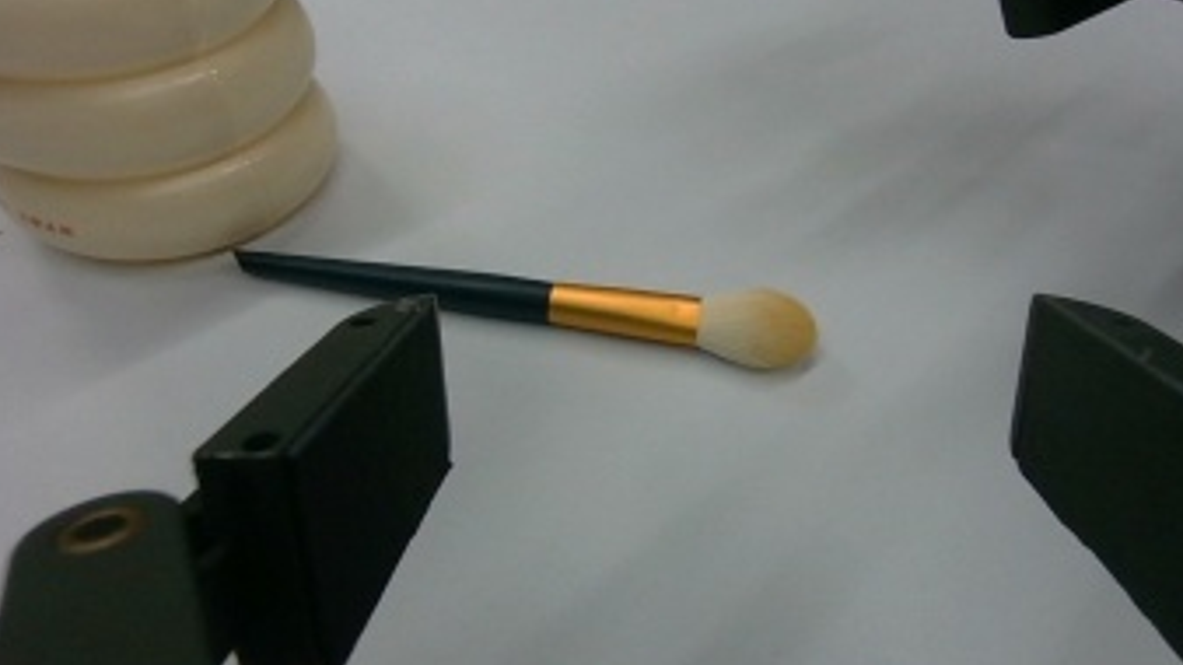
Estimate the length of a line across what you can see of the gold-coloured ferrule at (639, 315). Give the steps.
Real span ≈ 4.6 cm
Edges: (549, 306), (699, 322)
Apparent span = sqrt((699 - 549)^2 + (322 - 306)^2) = 151 px
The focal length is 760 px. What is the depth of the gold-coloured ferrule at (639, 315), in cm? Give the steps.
Depth = focal length * real span / apparent span = 760 * 4.6 / 151 = 23.2 cm
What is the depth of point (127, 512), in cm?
6.2
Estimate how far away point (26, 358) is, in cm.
21.1
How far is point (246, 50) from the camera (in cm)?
21.8
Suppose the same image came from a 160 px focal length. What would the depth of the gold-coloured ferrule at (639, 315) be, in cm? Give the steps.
Depth = focal length * real span / apparent span = 160 * 4.6 / 151 = 4.9 cm
